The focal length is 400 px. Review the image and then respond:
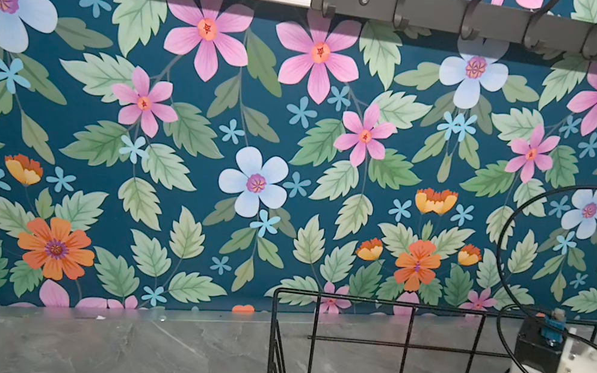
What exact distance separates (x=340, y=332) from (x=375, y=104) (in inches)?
11.66

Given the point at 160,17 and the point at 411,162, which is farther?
the point at 411,162

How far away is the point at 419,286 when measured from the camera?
611mm

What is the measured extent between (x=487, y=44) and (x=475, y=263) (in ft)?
0.986

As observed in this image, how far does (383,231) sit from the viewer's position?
22.30 inches

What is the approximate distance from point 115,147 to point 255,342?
28.3cm

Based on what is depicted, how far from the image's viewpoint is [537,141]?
0.535m

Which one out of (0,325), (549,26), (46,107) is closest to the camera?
(549,26)

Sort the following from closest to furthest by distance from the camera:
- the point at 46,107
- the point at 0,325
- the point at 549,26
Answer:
1. the point at 549,26
2. the point at 46,107
3. the point at 0,325

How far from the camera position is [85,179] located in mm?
496

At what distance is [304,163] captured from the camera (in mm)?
517

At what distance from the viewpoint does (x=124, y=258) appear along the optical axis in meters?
0.541

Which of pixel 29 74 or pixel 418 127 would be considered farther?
pixel 418 127

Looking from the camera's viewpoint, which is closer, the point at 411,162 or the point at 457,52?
the point at 457,52

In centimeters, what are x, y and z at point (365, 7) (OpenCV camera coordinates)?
(6.7, -16.6, 41.3)

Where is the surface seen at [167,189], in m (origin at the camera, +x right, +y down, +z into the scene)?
(-0.163, 0.005, 0.510)

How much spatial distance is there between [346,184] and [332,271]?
0.424 feet

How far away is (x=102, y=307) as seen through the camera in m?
0.561

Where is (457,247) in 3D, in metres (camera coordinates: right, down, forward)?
(0.238, 0.087, 0.590)

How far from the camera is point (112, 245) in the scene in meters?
0.532

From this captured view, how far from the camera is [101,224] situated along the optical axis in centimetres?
52.0

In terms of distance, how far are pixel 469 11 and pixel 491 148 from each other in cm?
18.7

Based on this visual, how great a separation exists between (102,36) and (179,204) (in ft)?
0.635
